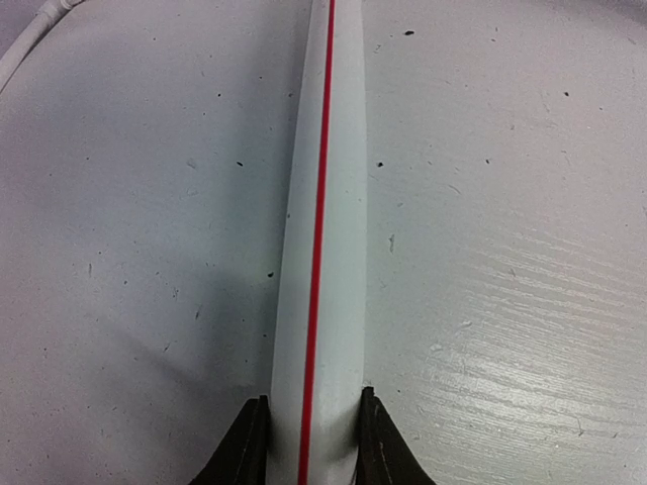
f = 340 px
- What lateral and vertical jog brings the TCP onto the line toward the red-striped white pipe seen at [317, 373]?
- 0.0 inches right, then 0.5 inches up
